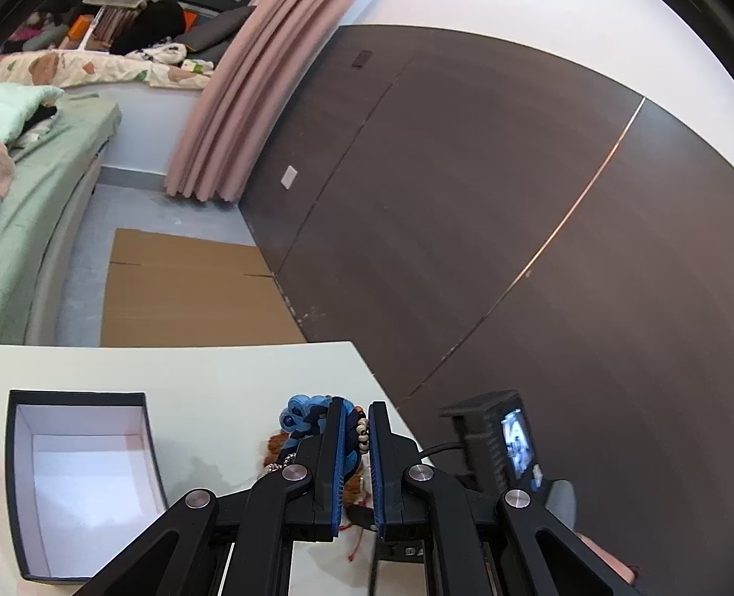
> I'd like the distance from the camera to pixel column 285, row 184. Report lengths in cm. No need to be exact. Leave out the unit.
127
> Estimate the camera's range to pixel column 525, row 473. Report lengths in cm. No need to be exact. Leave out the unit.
15
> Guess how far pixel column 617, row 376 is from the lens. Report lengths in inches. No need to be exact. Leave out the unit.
17
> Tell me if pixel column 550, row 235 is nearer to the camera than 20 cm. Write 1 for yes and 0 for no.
0
